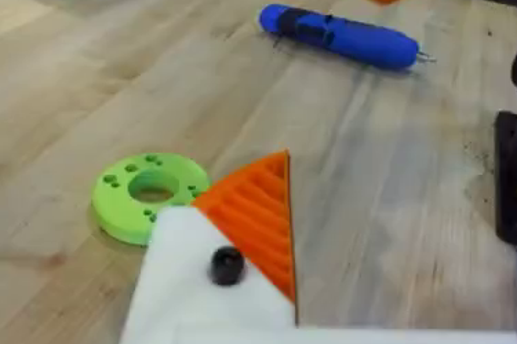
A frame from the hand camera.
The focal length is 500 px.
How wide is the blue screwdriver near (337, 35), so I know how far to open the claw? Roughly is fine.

4 cm

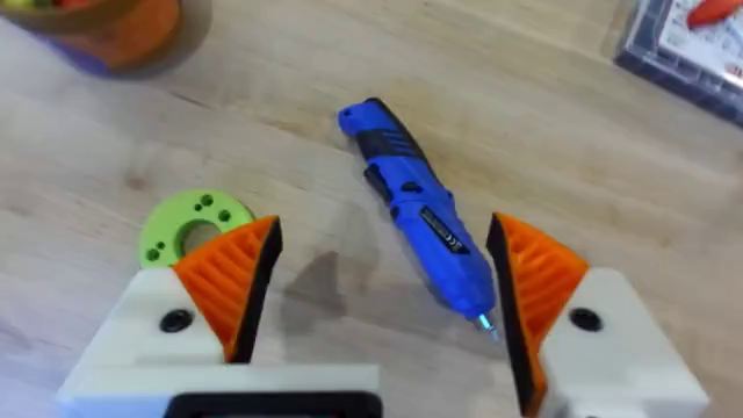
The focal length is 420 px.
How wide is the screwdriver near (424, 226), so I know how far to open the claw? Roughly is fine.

5 cm

